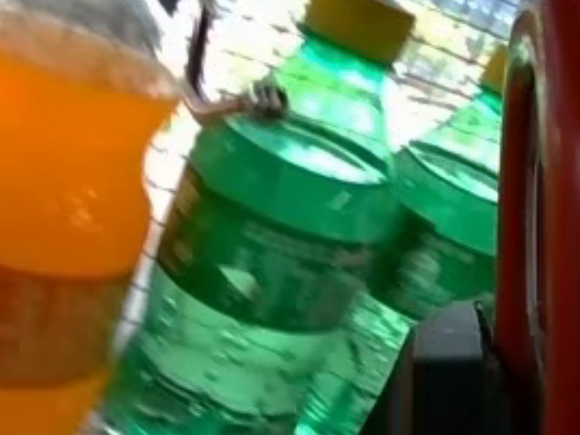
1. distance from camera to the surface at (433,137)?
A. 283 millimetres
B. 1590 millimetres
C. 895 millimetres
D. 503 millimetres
A
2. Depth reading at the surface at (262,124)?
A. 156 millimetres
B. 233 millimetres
B
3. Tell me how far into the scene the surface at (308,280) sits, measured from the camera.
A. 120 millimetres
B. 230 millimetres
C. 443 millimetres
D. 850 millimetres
B
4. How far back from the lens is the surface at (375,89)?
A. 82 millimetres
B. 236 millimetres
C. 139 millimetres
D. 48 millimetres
B
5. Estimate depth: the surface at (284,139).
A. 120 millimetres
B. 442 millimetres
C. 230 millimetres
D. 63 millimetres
C
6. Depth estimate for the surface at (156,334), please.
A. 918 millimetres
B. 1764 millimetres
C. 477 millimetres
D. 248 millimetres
D
